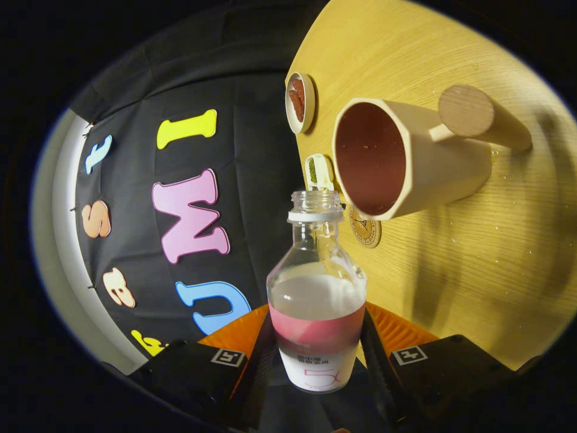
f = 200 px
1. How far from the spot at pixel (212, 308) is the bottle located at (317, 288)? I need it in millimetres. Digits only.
754
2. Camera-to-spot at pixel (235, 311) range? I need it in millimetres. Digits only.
674
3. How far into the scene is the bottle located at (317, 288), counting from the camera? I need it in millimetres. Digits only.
94
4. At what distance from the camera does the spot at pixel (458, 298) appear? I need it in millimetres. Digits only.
152
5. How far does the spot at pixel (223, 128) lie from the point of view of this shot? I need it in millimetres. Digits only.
675
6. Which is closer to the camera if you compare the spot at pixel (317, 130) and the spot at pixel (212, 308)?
spot at pixel (317, 130)
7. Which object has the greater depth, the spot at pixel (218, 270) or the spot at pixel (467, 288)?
spot at pixel (218, 270)
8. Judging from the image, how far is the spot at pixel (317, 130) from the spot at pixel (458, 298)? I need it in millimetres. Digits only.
499
